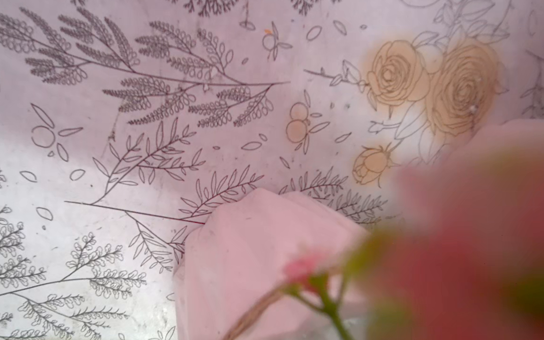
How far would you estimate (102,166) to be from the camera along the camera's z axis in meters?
0.121

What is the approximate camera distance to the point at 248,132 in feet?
0.464

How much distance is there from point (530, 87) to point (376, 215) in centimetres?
10.0

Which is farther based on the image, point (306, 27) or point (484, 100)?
point (484, 100)

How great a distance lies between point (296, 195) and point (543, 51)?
143 mm

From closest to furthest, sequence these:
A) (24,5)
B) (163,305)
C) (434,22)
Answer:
(24,5) < (163,305) < (434,22)

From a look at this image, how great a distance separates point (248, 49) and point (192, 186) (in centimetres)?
5.8

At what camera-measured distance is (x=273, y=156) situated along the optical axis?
148mm

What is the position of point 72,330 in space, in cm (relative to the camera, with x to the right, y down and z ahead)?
(-9.2, 7.0, 12.7)

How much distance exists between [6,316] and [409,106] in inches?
8.12

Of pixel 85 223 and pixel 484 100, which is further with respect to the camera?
pixel 484 100

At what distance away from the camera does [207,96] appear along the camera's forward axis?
5.19 inches

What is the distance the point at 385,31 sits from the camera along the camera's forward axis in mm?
156

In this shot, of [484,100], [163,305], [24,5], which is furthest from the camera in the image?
[484,100]

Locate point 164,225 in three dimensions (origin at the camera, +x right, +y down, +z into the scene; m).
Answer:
(-0.049, 0.023, 0.135)

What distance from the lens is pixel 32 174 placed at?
11.2 cm

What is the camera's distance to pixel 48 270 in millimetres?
119

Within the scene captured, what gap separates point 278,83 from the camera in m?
0.142

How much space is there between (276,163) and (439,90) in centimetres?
8.7

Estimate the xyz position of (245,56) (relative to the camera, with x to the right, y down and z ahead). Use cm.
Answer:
(-1.2, -4.3, 13.5)

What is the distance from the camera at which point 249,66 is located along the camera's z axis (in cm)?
13.6

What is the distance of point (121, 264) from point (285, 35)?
11.6 centimetres

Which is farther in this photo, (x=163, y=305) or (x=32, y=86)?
(x=163, y=305)
